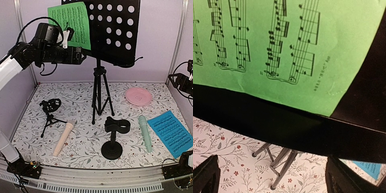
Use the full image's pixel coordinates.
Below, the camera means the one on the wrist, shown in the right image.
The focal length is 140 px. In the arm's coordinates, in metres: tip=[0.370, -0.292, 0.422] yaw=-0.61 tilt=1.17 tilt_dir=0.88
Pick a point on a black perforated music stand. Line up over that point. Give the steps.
Black perforated music stand: at (277, 125)
Where the gripper would land: (251, 186)
Error right in the picture ≈ 0.004 m
Error up in the picture ≈ 0.029 m
Picture right, in the arm's axes = (cos(yaw), sin(yaw)) = (cos(-0.61), sin(-0.61)) = (0.820, -0.573)
Picture up, in the arm's axes = (-sin(yaw), cos(yaw)) = (0.573, 0.820)
Move = error right × picture right + error up × picture up = 0.004 × (0.820, -0.573) + 0.029 × (0.573, 0.820) = (0.020, 0.021) m
Goal = tip + move = (0.370, -0.292) + (0.020, 0.021) = (0.390, -0.271) m
Length of the move = √(0.020² + 0.021²) = 0.029 m
Lined up to begin with (within 0.02 m)? 0.029 ≥ 0.02, so no
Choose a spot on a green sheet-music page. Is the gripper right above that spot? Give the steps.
Green sheet-music page: at (265, 36)
Where the gripper would land: (251, 186)
Error right in the picture ≈ -0.015 m, ignoring height (the point only appears right of the landing spot because of the viewpoint)
Error up in the picture ≈ 0.053 m
Picture right, in the arm's axes = (cos(yaw), sin(yaw)) = (cos(-0.61), sin(-0.61)) = (0.820, -0.573)
Picture up, in the arm's axes = (-sin(yaw), cos(yaw)) = (0.573, 0.820)
Move = error right × picture right + error up × picture up = -0.015 × (0.820, -0.573) + 0.053 × (0.573, 0.820) = (0.018, 0.052) m
Goal = tip + move = (0.370, -0.292) + (0.018, 0.052) = (0.388, -0.240) m
Length of the move = √(0.018² + 0.052²) = 0.055 m
Lined up (within 0.02 m)? 0.055 ≥ 0.02, so no
